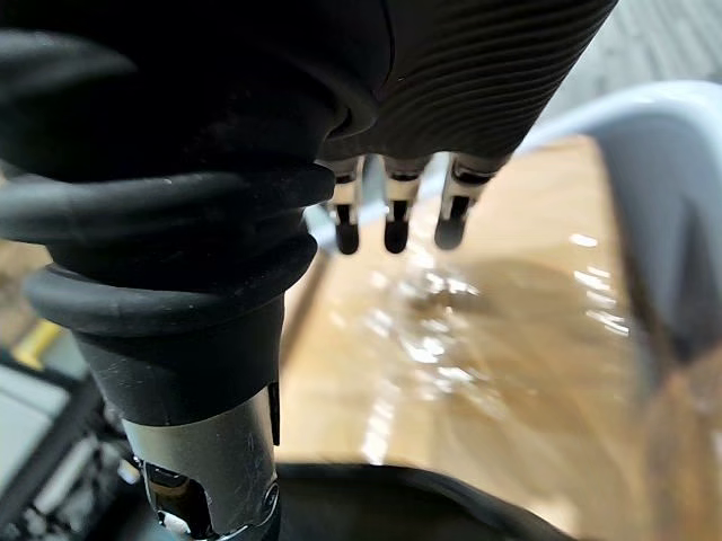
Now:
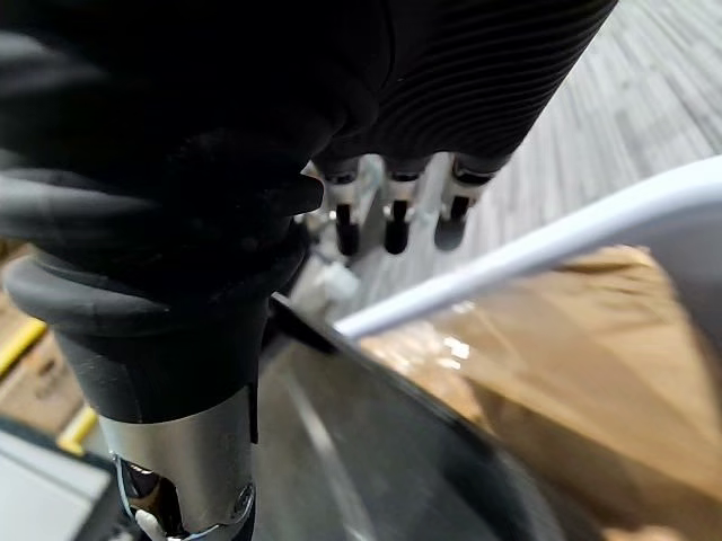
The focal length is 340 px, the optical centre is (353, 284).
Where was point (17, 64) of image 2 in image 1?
on the gripper
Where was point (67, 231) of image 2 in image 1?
on the gripper
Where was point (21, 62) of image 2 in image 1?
on the gripper
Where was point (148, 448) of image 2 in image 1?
on the gripper
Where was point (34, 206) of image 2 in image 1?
on the gripper
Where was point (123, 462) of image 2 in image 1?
on the gripper
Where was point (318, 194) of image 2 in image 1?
on the gripper
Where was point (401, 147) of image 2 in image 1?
on the gripper
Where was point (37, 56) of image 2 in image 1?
on the gripper
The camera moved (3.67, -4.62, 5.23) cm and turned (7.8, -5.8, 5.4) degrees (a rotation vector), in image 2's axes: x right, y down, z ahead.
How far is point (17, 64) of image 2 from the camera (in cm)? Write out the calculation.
Match in image 1: it moves with the camera, so can't triangulate
Depth ≈ 3.6 cm
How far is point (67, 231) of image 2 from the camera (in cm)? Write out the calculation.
Match in image 1: it moves with the camera, so can't triangulate
Depth ≈ 4.9 cm
